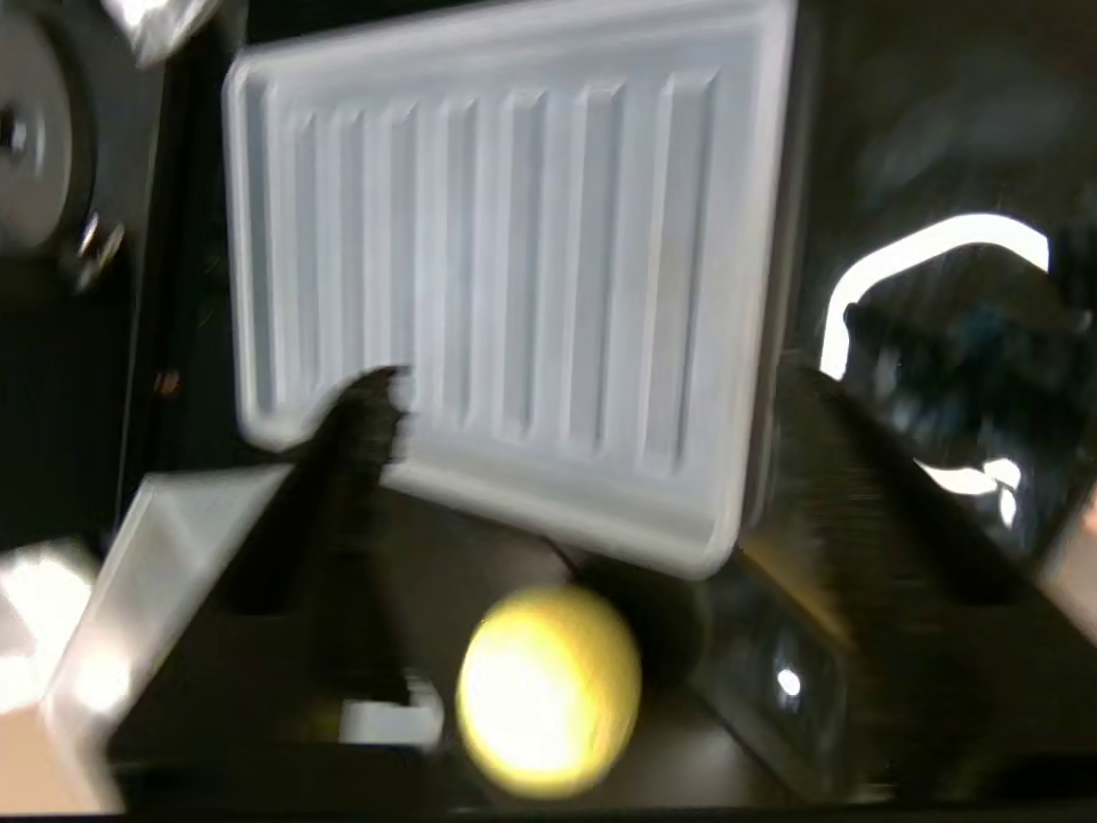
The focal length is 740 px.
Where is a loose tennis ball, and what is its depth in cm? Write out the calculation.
Position in the image: (549, 686)
Edges: (456, 692), (640, 692)
Size in pixels = 640 - 456 = 184 px
Actual size ≈ 6.7 cm
Depth = focal length · actual size / size in pixels = 740 · 6.7 / 184 = 26.9 cm
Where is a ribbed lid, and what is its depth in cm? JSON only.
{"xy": [497, 274], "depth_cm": 30.0}
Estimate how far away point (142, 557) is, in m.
0.355
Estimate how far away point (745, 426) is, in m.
0.249
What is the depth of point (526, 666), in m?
0.250
